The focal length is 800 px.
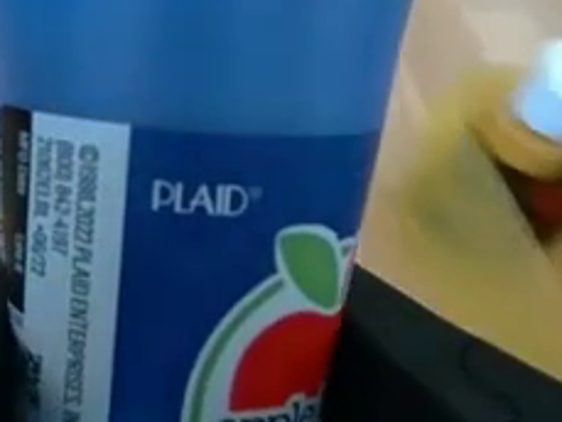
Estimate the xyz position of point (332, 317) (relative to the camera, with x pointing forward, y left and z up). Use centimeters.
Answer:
(8.4, -0.5, -1.0)

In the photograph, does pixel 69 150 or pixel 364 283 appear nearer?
pixel 69 150

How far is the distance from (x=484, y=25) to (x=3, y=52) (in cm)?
41.3

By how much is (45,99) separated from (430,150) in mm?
264

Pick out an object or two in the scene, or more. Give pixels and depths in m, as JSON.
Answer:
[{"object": "blue paint bottle", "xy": [197, 118], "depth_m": 0.069}]

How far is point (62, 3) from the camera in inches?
2.64

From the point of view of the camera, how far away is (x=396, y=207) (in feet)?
1.160

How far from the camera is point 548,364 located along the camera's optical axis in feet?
0.918

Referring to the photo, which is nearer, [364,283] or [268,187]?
[268,187]

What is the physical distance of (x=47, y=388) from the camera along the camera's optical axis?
3.05 inches

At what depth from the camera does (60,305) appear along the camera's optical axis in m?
0.075

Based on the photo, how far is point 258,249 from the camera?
0.075 meters

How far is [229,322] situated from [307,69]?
0.024 m

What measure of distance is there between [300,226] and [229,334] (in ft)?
0.039

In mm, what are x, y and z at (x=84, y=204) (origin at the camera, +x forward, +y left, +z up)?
(72, 18, 0)

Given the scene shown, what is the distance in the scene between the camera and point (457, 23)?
0.449 meters

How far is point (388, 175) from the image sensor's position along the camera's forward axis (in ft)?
1.211
